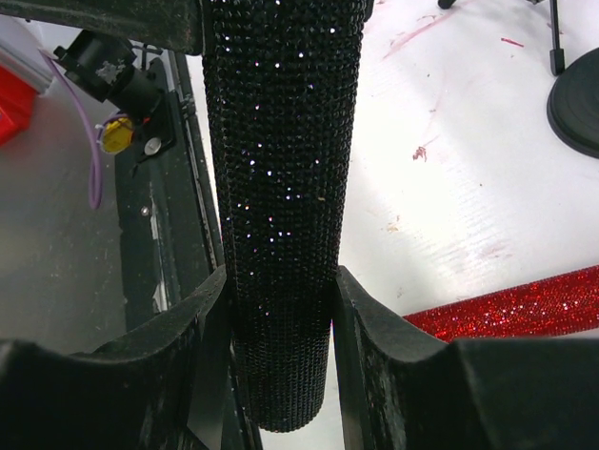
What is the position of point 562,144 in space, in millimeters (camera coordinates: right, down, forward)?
(223, -68, 314)

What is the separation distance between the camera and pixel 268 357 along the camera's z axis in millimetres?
124

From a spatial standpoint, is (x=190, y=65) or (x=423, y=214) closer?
(x=423, y=214)

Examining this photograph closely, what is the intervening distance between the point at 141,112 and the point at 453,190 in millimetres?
453

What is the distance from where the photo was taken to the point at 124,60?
487mm

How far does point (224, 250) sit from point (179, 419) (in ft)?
0.183

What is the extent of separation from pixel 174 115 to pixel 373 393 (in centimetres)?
55.6

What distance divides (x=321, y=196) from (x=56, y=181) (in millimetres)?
662

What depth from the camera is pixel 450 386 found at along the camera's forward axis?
1.51 inches

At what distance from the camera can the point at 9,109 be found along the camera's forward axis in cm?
70.2

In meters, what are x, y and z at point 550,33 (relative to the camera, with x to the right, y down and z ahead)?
(0.241, -0.183, 0.354)

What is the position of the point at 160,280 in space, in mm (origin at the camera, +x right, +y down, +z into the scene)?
(-164, 66, 441)

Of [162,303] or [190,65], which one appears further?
[190,65]

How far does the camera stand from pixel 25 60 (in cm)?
71.0

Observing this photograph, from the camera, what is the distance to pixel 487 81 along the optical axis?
1.193ft

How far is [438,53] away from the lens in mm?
399

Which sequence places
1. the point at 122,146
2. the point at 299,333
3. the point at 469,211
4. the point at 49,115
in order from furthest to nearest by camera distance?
the point at 49,115
the point at 122,146
the point at 469,211
the point at 299,333

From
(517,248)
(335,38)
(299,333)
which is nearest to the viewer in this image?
(335,38)

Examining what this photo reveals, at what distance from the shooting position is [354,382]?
0.078 metres

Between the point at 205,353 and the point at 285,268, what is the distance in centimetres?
3.3

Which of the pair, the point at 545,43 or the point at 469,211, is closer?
the point at 469,211

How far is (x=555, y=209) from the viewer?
11.74 inches

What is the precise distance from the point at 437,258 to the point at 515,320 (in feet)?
0.276
